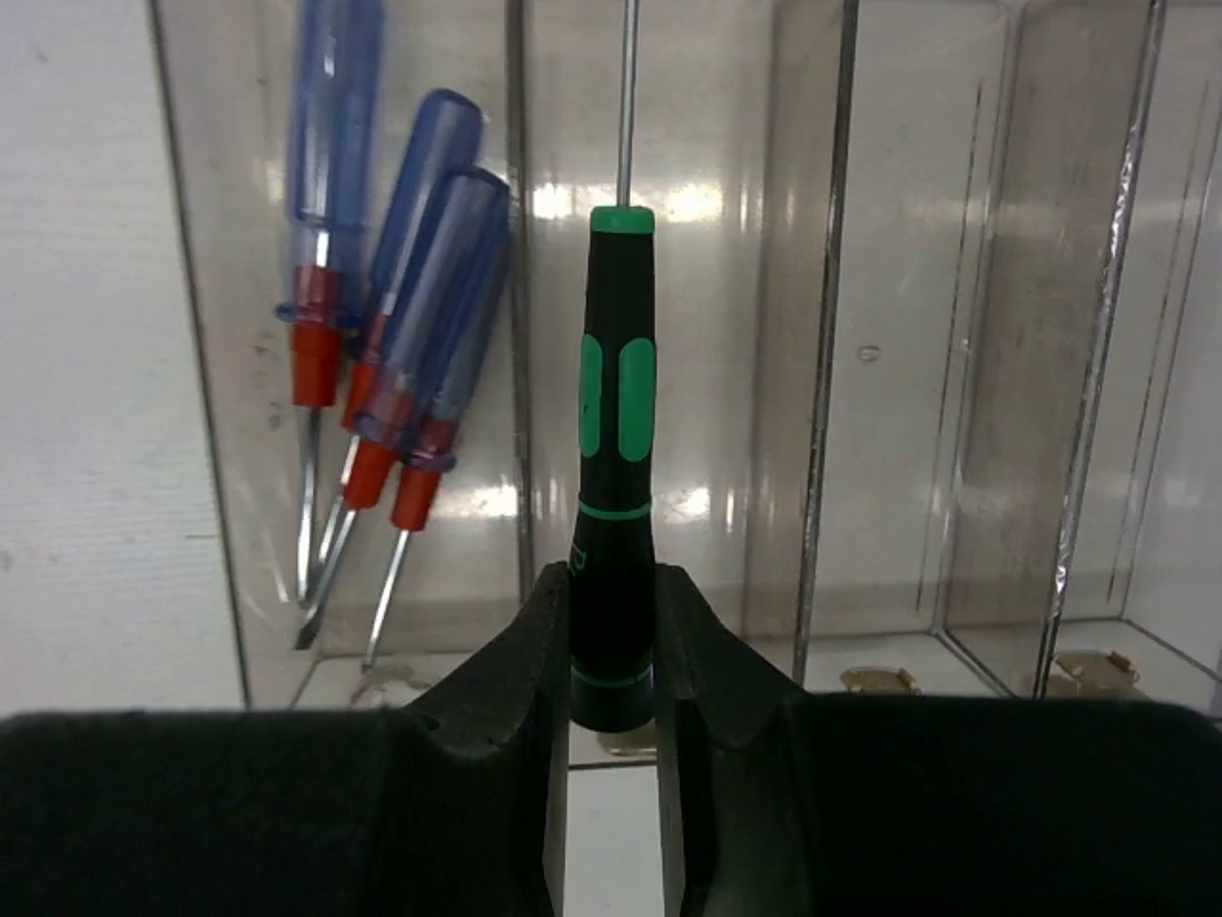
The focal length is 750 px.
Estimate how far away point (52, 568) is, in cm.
24.8
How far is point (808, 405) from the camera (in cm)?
25.5
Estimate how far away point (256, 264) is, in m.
0.230
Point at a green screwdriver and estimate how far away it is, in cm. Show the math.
Pixel: (613, 539)
Endpoints: (581, 365), (655, 366)
Apparent size = √((655 − 581)² + (366 − 365)²) = 74 px
Physical size ≈ 1.2 cm
Depth = focal length × physical size / apparent size = 750 × 1.2 / 74 = 12.2 cm
